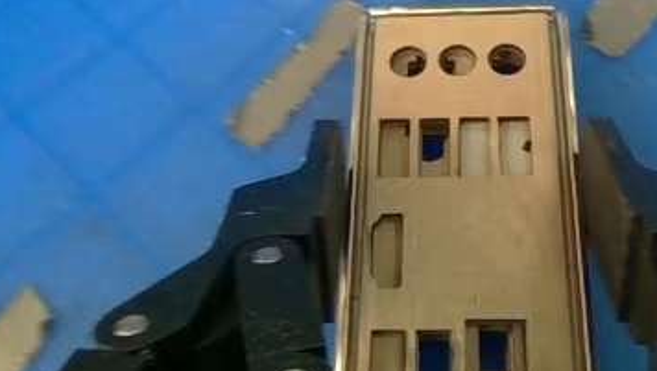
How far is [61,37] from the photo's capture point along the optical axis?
24.6cm

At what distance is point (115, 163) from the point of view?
0.222m

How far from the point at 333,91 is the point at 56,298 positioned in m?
0.087

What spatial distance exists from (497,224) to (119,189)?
105 mm

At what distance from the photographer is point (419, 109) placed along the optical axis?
0.580 feet

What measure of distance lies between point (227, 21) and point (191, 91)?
2.6 centimetres

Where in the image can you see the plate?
[464,264]

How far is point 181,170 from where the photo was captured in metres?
0.217

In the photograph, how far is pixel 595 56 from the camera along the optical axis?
0.707ft

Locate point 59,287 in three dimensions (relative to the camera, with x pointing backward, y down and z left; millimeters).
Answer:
(-208, 25, 66)

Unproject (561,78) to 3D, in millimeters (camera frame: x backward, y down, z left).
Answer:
(-174, -24, -52)

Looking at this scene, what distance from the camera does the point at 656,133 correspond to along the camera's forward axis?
0.202 metres

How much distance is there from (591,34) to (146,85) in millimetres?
127

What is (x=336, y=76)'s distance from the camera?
8.74 inches

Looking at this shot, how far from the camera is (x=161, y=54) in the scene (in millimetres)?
236
